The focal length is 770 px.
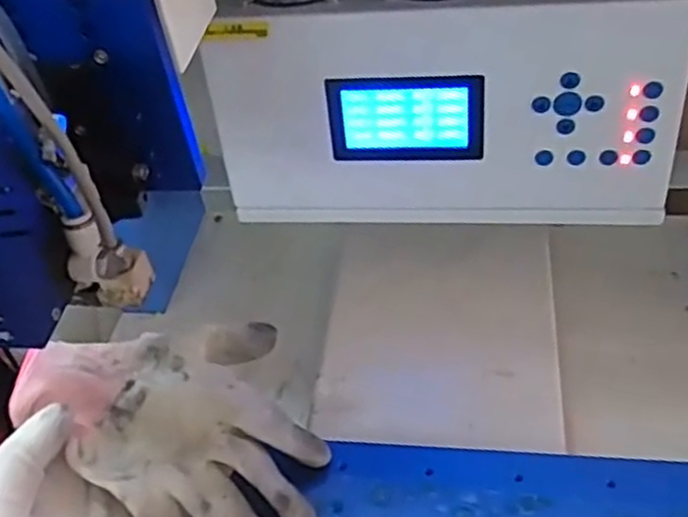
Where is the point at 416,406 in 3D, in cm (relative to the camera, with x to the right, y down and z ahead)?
(4.2, 8.6, 44.8)

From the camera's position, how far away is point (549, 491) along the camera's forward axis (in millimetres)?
382

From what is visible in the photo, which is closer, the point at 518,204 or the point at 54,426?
the point at 54,426

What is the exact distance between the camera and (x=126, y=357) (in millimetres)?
406

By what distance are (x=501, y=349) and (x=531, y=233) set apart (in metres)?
0.10

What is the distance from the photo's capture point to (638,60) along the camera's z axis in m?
0.39

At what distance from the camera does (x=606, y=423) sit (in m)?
0.46

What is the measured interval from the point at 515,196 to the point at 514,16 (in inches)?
4.29

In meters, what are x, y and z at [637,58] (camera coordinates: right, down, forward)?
(0.151, -0.103, 0.392)

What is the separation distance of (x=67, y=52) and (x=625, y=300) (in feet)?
1.25

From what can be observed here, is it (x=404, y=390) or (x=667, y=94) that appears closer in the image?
(x=667, y=94)

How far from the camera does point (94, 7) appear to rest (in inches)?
12.09

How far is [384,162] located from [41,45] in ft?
0.68

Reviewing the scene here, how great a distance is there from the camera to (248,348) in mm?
424

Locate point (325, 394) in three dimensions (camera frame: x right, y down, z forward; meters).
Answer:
(-0.011, 0.081, 0.459)

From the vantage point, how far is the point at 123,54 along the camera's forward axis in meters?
0.32

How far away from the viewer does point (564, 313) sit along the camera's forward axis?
1.665 feet

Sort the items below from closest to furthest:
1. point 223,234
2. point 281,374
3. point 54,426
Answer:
point 54,426 < point 281,374 < point 223,234

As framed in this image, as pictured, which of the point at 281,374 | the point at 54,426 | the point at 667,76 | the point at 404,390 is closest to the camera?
the point at 54,426

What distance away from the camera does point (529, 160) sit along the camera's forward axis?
43.8cm

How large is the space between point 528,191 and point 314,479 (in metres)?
0.20

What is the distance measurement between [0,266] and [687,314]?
422mm

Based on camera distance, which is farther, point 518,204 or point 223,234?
point 223,234
